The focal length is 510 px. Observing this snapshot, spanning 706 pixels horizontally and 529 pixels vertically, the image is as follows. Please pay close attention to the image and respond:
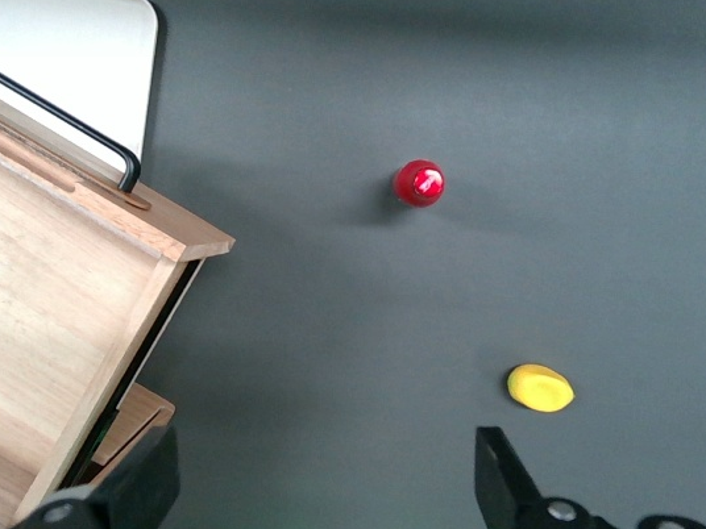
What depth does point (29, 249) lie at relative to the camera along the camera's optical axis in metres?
0.467

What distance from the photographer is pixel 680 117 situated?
64.2 cm

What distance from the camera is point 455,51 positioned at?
0.636 meters

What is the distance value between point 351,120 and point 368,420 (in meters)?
0.404

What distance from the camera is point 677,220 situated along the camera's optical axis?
658 millimetres

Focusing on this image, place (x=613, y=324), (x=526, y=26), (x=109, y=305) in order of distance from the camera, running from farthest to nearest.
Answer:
(x=613, y=324) > (x=526, y=26) > (x=109, y=305)

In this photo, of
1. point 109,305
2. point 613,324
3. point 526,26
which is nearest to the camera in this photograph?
point 109,305

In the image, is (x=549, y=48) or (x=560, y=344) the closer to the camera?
(x=549, y=48)

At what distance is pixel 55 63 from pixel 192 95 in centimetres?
18.1

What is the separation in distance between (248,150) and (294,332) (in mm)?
247

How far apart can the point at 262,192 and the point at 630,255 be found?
0.490 metres

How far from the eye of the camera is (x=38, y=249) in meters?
0.467

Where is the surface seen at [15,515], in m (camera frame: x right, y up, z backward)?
(-0.283, -0.210, -0.421)

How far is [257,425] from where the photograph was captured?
703 millimetres

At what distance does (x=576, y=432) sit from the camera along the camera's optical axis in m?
0.698

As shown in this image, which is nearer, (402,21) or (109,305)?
(109,305)

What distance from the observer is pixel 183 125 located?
0.653 m

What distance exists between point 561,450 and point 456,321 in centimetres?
23.8

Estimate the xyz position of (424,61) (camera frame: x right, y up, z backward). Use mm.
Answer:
(91, 257, -638)

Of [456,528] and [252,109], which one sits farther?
[456,528]

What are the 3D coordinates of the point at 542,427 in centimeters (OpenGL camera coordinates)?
(26.0, -22.5, -69.7)

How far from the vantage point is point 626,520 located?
0.713 metres

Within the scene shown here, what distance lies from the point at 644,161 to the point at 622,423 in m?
0.355
